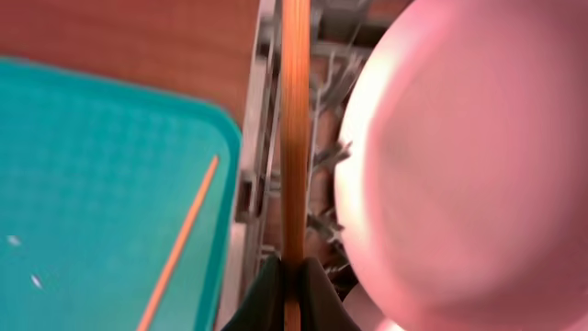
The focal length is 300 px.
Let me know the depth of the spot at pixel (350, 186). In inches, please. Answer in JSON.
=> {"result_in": 8.3}
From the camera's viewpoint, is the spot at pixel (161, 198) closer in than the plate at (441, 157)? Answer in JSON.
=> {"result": false}
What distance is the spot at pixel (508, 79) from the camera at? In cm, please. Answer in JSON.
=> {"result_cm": 13.9}
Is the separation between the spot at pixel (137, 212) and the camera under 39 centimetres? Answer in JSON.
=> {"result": true}
